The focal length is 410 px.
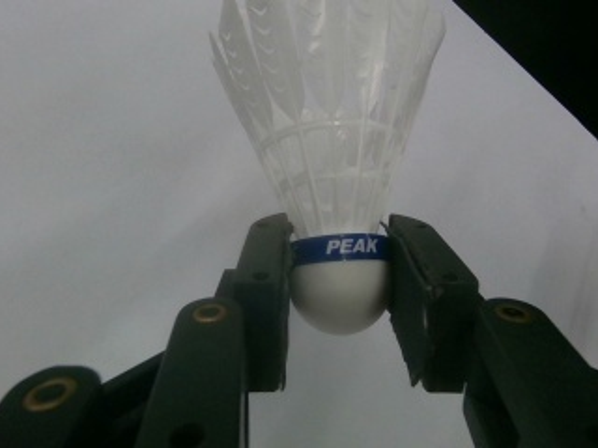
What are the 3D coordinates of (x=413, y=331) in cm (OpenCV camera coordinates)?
(2.2, 2.1, 7.8)

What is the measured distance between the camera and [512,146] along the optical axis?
27.9 centimetres

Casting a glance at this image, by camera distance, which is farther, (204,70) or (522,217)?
(522,217)

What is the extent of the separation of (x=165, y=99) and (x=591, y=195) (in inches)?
11.65

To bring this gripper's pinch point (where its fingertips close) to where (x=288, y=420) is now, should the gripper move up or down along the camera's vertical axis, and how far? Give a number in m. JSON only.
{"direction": "down", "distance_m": 0.069}

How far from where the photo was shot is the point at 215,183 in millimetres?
186

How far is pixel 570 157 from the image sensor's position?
0.300 meters

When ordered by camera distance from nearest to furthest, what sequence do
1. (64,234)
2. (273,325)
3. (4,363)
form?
(273,325) → (4,363) → (64,234)

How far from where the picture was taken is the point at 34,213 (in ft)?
0.501

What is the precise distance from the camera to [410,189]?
22.9 centimetres

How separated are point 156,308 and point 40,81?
0.111 metres

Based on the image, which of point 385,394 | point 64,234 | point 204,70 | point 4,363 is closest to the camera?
point 4,363

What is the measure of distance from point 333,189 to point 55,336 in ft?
0.388

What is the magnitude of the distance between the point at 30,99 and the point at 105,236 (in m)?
0.068

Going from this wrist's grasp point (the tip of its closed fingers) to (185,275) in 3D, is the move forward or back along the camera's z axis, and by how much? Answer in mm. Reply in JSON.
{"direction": "forward", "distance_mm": 51}

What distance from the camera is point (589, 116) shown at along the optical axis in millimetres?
343

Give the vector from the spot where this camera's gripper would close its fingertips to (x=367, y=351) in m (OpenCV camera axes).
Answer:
(0.021, 0.050, 0.068)

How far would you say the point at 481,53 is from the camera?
1.016ft

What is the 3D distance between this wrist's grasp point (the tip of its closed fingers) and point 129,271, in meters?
0.088

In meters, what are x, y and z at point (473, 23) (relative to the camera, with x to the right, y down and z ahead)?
(0.139, -0.161, 0.321)

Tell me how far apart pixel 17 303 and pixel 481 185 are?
0.804ft

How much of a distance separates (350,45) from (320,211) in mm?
32

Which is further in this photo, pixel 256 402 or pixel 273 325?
pixel 256 402

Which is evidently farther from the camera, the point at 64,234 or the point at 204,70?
the point at 204,70

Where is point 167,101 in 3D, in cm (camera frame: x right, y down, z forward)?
(-6.3, -5.8, 19.3)

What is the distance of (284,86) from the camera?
0.078 m

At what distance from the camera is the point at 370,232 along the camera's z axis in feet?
0.279
